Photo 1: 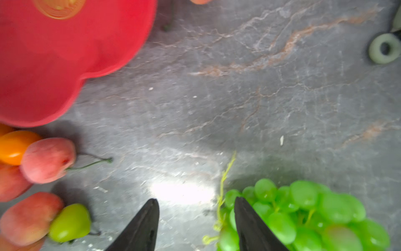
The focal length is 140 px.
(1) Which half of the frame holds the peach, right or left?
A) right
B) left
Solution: B) left
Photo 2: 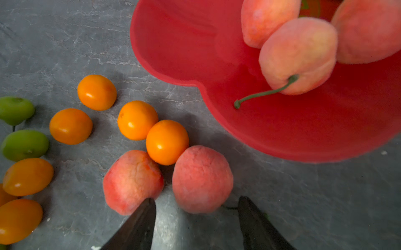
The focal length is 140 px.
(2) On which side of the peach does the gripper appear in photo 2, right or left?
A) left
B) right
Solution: B) right
